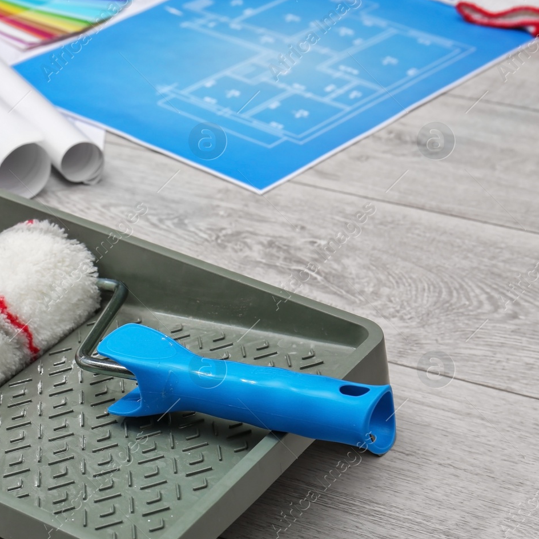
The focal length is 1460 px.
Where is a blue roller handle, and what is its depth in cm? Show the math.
Pixel: (248, 392)
Edges: (97, 351), (393, 425)
Size in pixels = sqrt((393 - 97)^2 + (425 - 351)^2) = 305 px
True size ≈ 12.8 cm
Depth = focal length * true size / size in pixels = 1460 * 12.8 / 305 = 61.3 cm
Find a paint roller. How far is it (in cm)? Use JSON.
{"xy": [21, 321], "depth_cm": 68.2}
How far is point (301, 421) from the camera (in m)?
0.59
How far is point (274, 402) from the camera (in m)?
0.60
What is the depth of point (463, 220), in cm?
86.1
